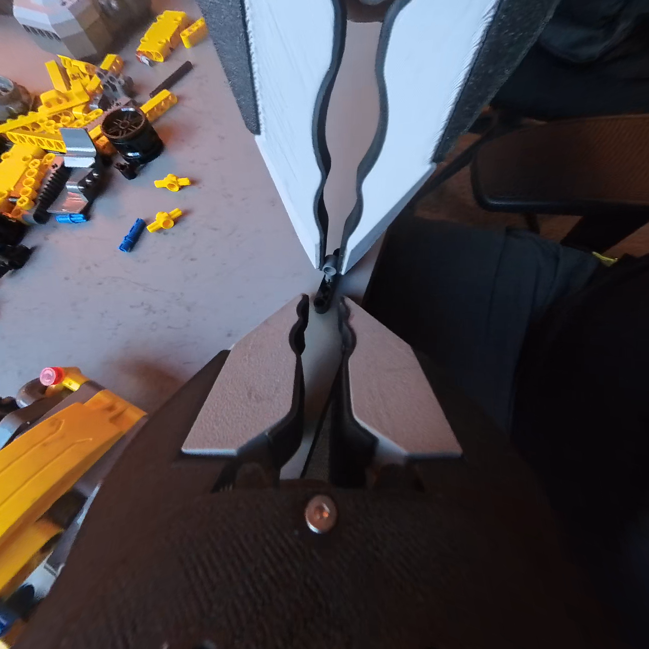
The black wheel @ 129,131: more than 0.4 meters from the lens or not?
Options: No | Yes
No
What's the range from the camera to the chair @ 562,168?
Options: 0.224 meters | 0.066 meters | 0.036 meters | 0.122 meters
0.224 meters
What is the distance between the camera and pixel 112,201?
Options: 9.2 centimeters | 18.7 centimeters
18.7 centimeters
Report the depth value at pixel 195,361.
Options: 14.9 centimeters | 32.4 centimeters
14.9 centimeters
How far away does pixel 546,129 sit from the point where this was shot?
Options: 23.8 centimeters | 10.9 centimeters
23.8 centimeters
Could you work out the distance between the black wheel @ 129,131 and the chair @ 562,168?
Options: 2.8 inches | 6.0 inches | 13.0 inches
13.0 inches
